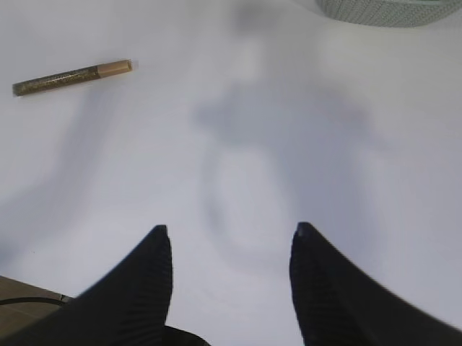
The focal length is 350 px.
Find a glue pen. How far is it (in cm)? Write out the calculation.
Pixel: (72, 77)
Opposite edges: (12, 91), (132, 64)
Apparent span = √((132 - 12)² + (91 - 64)²) = 123 px
Real span ≈ 13.2 cm
Distance = focal length · real span / apparent span = 350 · 13.2 / 123 = 37.6 cm
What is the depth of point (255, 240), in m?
0.357
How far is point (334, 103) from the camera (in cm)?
36.2
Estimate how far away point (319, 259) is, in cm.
9.2
